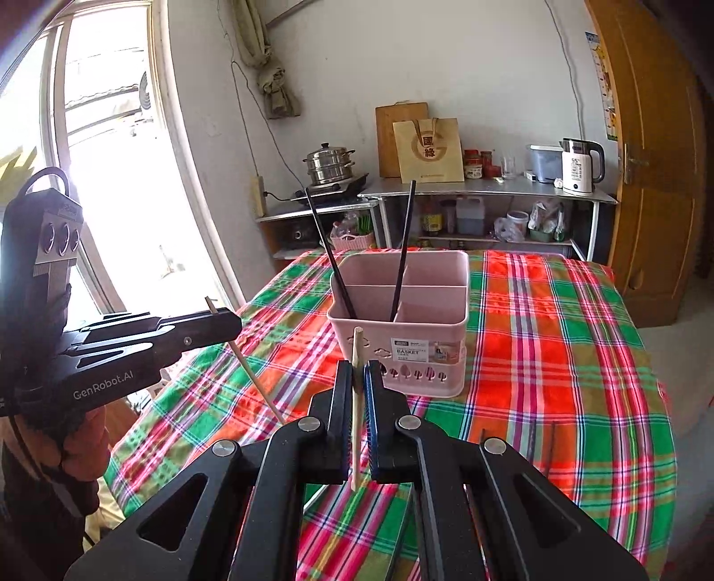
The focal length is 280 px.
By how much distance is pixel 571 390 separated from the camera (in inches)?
9.52

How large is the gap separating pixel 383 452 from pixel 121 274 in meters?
3.707

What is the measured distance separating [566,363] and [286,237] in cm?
162.9

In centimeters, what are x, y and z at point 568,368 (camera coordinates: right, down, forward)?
(27.7, 8.8, 27.0)

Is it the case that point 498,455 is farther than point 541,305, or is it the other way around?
point 541,305

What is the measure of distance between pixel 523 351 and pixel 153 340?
39.4cm

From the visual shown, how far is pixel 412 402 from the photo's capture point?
0.301 metres

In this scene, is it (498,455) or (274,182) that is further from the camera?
(274,182)

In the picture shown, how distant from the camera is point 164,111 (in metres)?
0.877

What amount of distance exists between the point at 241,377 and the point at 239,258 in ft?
3.931

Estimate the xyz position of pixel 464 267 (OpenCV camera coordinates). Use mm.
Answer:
(121, -36, 285)

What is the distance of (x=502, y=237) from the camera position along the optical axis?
4.275 feet

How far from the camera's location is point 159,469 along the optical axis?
252 mm

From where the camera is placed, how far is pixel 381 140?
1.389 m

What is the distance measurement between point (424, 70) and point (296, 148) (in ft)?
3.187

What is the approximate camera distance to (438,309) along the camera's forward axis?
28.8cm

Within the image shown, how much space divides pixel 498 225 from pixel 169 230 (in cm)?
355.1

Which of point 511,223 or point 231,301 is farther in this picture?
point 231,301

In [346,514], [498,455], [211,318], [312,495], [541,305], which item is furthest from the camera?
[541,305]

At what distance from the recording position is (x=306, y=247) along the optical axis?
1584 millimetres

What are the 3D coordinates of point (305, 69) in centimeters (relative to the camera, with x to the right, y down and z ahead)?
(-31.8, -146.9, 126.9)

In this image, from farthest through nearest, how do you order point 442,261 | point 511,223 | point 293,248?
point 293,248, point 511,223, point 442,261

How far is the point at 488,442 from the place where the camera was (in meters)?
0.063
